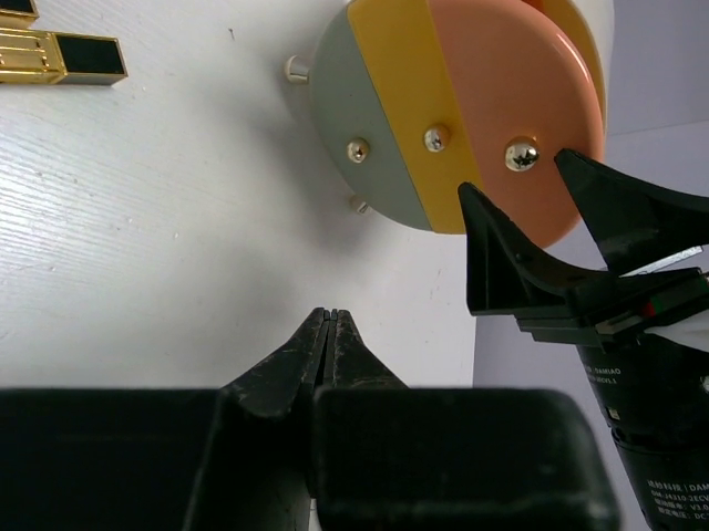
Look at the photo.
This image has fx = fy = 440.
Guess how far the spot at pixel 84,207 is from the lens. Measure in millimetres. About 267 mm.
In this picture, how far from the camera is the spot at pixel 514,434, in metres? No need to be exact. About 0.03 m.
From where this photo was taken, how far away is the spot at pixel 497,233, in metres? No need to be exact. About 0.23 m.
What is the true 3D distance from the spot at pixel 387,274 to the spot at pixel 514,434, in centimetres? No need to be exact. About 52 cm.
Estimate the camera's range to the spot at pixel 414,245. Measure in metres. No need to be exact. About 0.61 m.
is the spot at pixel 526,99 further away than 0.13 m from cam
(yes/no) Yes.
